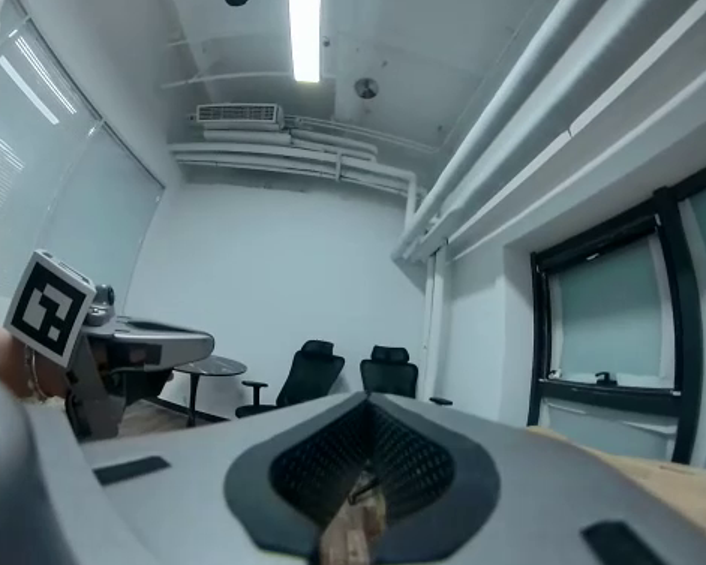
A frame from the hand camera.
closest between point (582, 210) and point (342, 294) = point (582, 210)
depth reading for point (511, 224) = 1.22 m
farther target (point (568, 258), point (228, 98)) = point (228, 98)
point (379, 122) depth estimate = 2.05 m
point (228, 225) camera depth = 2.30 m
